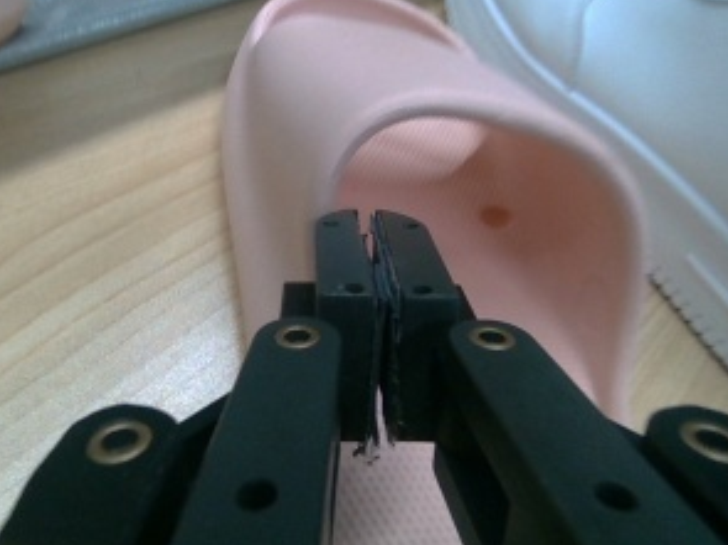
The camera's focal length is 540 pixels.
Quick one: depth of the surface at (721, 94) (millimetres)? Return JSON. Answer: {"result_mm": 176}
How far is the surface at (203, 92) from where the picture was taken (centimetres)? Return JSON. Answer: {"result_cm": 20.4}
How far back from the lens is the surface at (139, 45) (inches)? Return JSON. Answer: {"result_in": 8.2}
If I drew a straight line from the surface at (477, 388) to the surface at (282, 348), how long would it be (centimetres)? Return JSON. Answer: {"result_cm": 2.5}
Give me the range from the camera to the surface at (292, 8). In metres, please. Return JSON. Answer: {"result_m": 0.193}
